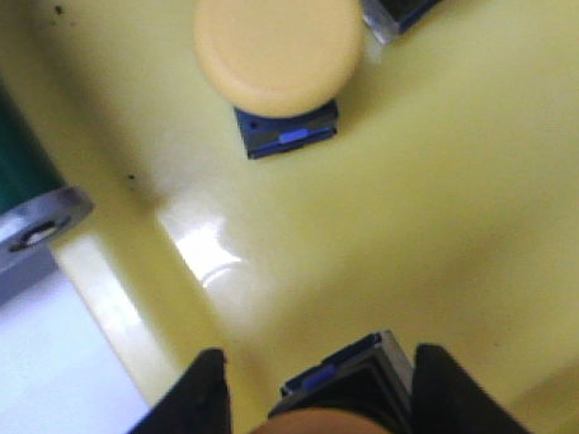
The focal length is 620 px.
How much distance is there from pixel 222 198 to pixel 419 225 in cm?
6.8

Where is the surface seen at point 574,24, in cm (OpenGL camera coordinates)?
(10.1, 6.8, -22.0)

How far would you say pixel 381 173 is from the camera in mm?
216

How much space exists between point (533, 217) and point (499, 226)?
0.013 m

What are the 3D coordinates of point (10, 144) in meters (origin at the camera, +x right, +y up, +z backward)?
(-0.063, 0.017, -0.147)

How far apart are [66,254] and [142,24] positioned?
84mm

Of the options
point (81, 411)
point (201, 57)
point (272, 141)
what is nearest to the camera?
point (201, 57)

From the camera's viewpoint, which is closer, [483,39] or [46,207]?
[46,207]

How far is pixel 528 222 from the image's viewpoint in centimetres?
21.6

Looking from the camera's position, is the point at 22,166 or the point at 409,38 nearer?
the point at 22,166

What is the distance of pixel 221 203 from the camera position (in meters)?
0.214

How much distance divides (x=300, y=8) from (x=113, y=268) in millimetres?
91

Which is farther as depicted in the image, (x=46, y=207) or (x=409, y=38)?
(x=409, y=38)

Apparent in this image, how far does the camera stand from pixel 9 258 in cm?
15.8

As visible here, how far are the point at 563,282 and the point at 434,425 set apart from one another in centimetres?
14.0

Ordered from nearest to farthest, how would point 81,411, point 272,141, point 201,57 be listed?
point 201,57, point 272,141, point 81,411

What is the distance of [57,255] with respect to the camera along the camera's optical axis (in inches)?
7.13

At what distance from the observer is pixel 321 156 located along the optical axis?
0.709ft

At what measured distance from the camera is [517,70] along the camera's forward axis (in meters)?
0.219

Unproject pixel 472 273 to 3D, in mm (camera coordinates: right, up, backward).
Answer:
(64, -20, -214)

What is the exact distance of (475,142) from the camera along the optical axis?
21.7 cm

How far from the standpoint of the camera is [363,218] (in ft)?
0.705
